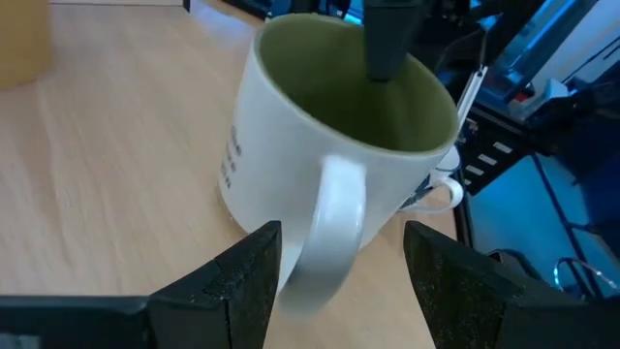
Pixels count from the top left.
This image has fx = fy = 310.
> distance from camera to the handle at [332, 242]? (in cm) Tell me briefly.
9.0cm.
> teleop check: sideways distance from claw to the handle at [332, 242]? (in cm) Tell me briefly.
Roughly 0.4cm to the left for the handle at [332, 242].
